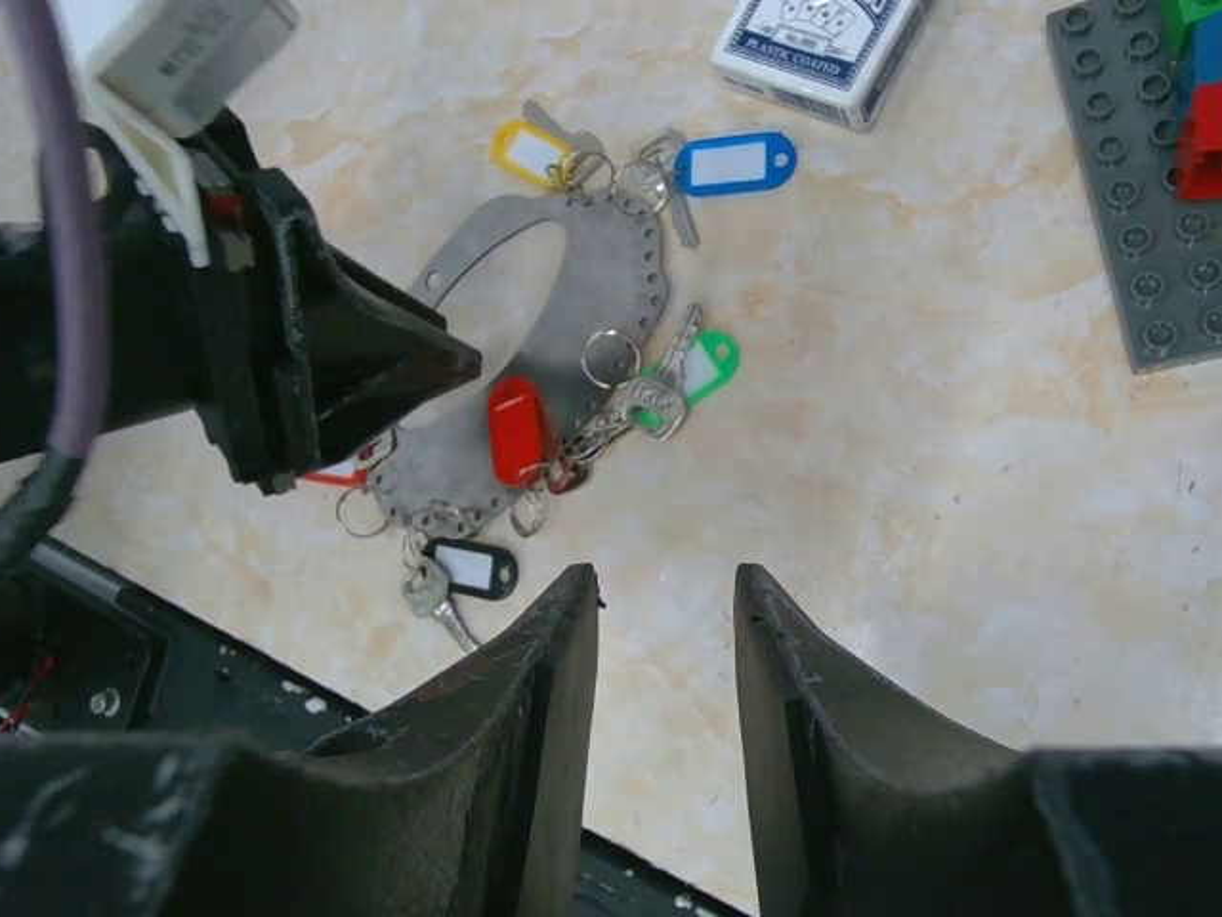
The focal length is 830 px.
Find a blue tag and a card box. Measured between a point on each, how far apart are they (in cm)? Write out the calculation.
Blue tag: at (732, 163), depth ≈ 32.1 cm
Card box: at (818, 42), depth ≈ 29.6 cm
Difference in the image plane ≈ 4.6 cm
Depth difference = 32.1 − 29.6 = 2.5 cm
Straight-line distance = √(difference in the image plane² + depth difference²) = √(4.6² + 2.5²) = 5.2 cm
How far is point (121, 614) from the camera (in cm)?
41.0
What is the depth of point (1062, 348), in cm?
26.9
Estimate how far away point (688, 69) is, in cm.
33.8
